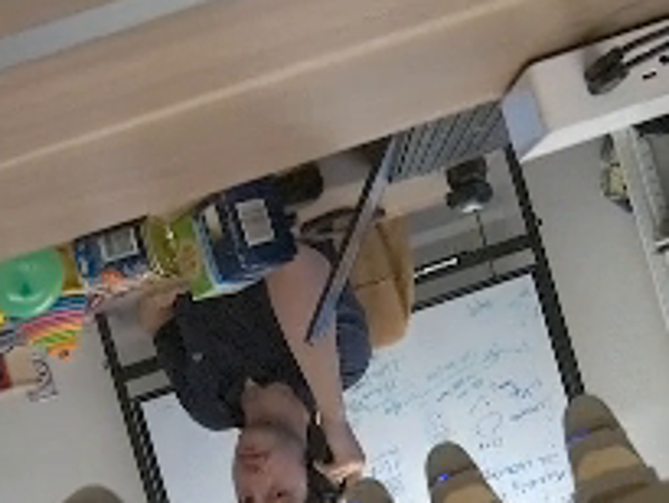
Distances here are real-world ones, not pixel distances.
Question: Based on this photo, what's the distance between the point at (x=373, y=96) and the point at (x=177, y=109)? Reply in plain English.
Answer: Around 14 cm, point to point.

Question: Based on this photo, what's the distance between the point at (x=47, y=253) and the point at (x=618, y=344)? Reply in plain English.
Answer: Around 195 cm, point to point.

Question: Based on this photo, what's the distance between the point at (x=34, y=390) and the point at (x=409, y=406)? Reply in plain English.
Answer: Around 114 cm, point to point.

